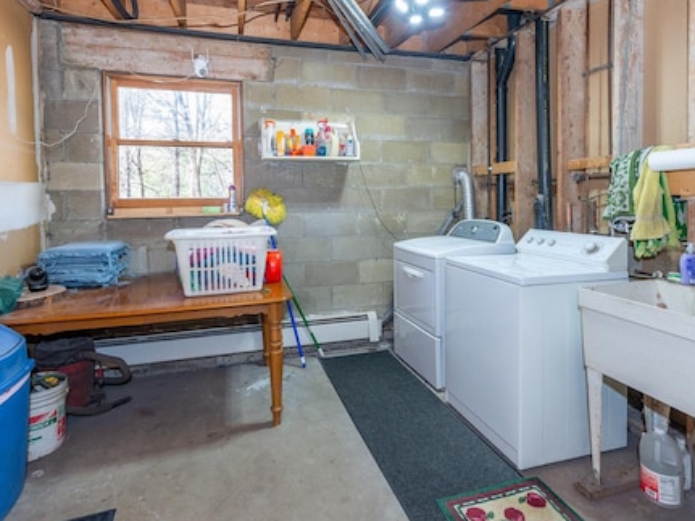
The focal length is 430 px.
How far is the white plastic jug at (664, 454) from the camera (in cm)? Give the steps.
Edges: (661, 415), (661, 506)
Physical span ~ 37.5 cm
Span in the image = 506 - 415 = 91 px
Depth = focal length * physical span / span in the image = 430 * 37.5 / 91 = 177.2 cm
